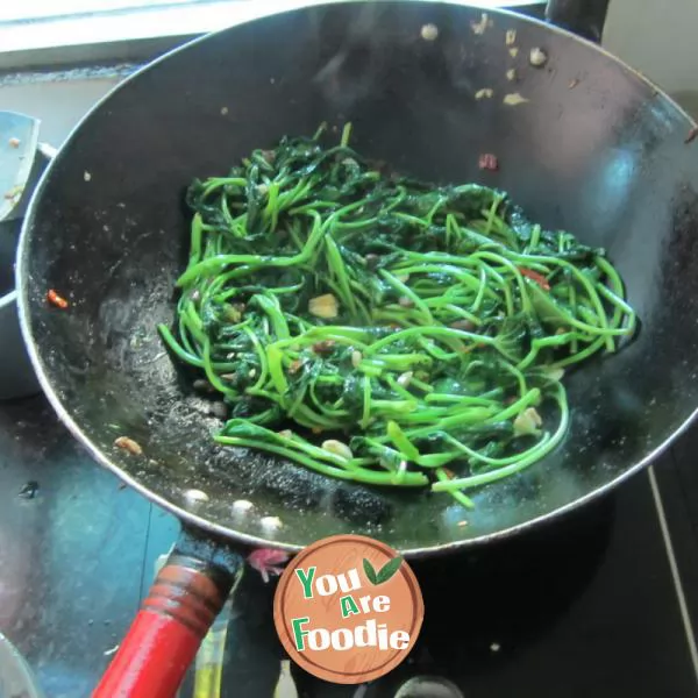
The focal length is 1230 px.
the stir fried green vegetable measured length ... 22 cm
the stir fried green vegetable distance from viewpoint ... 63 cm
sensor-to-wok handle seen at (170, 626) distance ... 46 cm
3D distance between the stir fried green vegetable seen at (386, 320) and the wok handle seen at (170, 626) ... 22 cm
